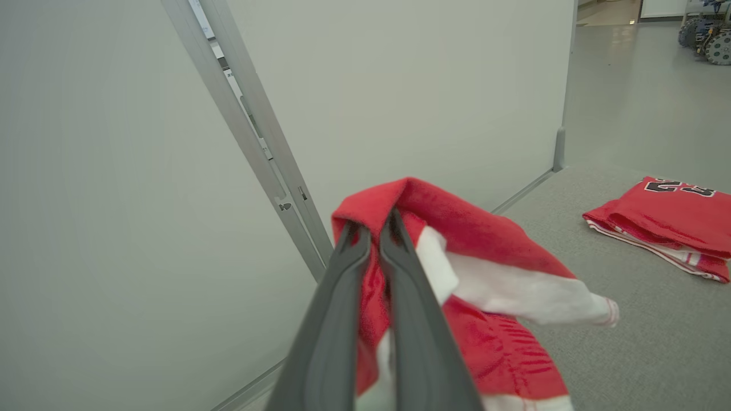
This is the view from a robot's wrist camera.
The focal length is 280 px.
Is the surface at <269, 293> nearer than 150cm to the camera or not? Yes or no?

yes

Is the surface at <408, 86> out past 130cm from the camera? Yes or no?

no

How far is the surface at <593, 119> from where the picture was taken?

The camera is 175.6cm from the surface at <593, 119>.

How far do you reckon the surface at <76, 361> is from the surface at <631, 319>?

87.6cm

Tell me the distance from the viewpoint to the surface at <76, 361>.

It's about 47.4cm away.

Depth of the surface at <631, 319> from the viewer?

Its depth is about 32.6cm.

